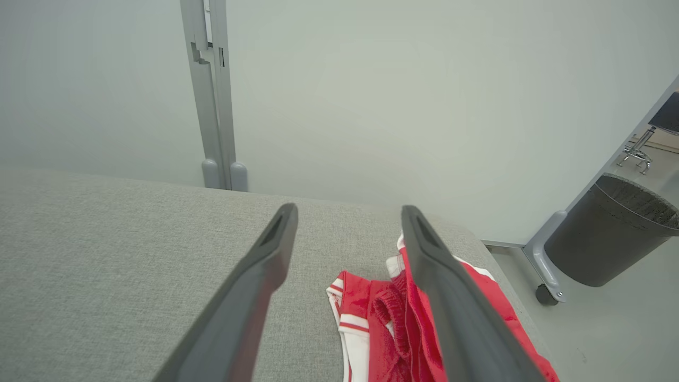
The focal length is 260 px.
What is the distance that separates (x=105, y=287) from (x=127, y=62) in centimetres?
50.6

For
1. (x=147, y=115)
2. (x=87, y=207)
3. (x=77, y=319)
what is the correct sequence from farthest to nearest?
(x=147, y=115) > (x=87, y=207) > (x=77, y=319)

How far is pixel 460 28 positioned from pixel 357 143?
1.031 ft

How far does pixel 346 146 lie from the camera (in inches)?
25.71

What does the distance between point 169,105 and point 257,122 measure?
196 mm

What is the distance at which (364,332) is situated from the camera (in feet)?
0.78

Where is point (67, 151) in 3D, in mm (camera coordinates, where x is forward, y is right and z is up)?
(638, -696, 100)

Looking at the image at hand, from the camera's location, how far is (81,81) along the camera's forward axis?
541 millimetres

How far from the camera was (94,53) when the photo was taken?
50.9 cm

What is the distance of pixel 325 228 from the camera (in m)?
0.36

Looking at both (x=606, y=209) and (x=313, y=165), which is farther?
(x=606, y=209)

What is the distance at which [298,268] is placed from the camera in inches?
11.76

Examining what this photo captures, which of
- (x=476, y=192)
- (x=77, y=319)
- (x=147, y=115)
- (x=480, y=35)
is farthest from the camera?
(x=476, y=192)

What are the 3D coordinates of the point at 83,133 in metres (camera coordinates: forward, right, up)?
(0.613, -0.624, 0.138)

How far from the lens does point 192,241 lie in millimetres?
300

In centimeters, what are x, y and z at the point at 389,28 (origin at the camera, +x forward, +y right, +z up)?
(50.2, 9.8, 31.5)

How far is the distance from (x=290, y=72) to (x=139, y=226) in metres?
0.40

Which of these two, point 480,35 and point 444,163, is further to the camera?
point 444,163

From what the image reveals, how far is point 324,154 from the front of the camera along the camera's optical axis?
66.5cm

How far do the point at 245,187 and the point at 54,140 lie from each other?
480 millimetres

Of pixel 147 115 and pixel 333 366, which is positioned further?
pixel 147 115

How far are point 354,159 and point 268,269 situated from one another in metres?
0.61

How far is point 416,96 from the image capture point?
0.58 metres
